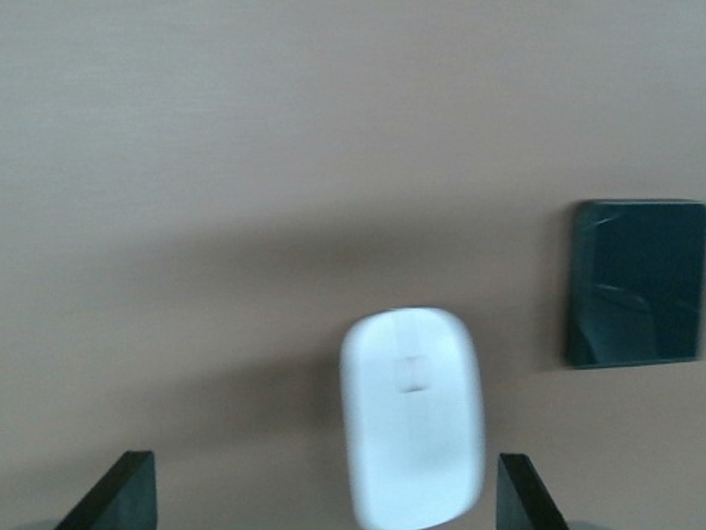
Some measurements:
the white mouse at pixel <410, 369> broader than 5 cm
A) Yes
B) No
A) Yes

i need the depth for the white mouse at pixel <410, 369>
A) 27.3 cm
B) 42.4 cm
A) 27.3 cm

